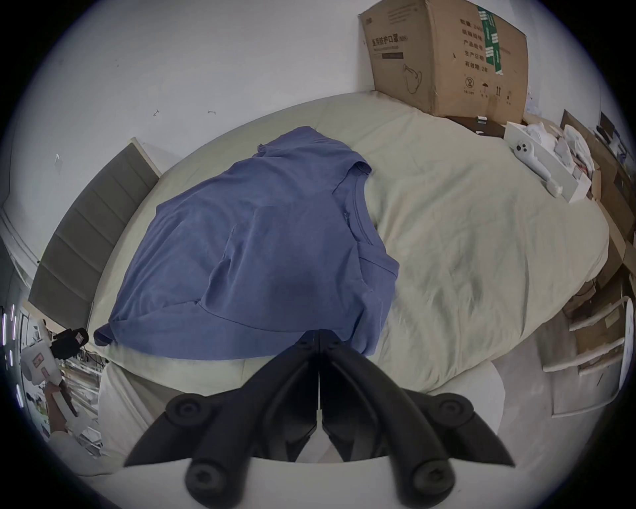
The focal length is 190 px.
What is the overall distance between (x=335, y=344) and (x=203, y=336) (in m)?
0.192

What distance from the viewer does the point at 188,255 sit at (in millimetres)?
283

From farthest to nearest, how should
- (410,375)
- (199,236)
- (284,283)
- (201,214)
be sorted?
(201,214) > (199,236) > (284,283) > (410,375)

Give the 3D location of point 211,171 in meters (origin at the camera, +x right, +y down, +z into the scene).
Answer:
(-0.348, -0.271, 0.513)

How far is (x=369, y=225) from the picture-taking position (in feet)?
0.733

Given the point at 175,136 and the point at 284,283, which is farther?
the point at 175,136

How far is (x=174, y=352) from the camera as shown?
18.7 centimetres

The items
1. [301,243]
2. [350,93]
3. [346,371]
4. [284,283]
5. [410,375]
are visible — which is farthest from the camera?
[350,93]

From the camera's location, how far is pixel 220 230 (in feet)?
0.969

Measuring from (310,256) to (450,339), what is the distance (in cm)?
17.2

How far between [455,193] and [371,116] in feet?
1.345

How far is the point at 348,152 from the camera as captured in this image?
1.020ft

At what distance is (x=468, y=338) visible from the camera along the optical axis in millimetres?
131

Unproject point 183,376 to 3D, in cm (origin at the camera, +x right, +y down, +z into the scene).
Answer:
(-18.0, 16.3, 17.4)

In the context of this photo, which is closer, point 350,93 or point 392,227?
point 392,227

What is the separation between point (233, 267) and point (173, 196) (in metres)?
0.545

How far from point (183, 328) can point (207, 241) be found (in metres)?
0.152

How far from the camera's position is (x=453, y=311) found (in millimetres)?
150

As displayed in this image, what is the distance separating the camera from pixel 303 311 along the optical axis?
0.591ft

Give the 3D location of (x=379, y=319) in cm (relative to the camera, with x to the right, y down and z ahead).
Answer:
(5.6, 5.9, 16.1)

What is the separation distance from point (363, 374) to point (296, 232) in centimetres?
19.8

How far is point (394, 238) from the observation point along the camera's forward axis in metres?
0.211

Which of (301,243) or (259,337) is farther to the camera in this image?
(301,243)
